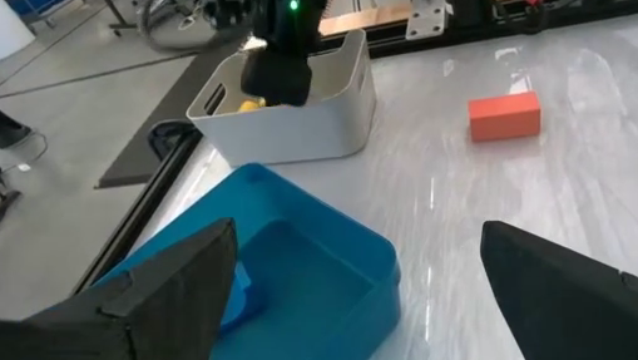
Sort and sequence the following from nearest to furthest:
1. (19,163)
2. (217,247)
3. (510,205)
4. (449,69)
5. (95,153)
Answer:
(217,247), (510,205), (449,69), (95,153), (19,163)

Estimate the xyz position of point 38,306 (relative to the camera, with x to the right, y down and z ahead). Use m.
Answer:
(-1.244, 0.560, 1.819)

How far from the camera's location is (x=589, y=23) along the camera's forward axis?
462 mm

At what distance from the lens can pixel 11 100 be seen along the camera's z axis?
4.054 metres

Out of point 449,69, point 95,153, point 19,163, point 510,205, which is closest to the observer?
point 510,205

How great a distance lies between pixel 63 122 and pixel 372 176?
3.573 metres

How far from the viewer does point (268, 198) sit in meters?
0.389

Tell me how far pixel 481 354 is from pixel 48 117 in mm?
4058

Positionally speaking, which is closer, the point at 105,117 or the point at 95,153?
the point at 95,153

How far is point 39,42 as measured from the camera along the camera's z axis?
17.127 feet

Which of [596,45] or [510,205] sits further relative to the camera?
[596,45]

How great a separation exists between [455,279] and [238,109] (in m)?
0.356

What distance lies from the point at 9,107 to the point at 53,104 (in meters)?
0.751

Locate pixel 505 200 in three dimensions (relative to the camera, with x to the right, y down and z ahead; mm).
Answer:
(155, 17, 334)

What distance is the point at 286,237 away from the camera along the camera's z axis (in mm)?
384

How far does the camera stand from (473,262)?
305 millimetres

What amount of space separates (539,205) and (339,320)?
0.182 metres

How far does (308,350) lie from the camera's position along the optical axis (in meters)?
0.301

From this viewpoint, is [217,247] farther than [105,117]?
No

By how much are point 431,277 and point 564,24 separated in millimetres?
371

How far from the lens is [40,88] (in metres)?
4.069

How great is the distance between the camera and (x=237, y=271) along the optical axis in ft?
1.123

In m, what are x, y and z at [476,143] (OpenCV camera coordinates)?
(0.152, -0.035, 0.388)
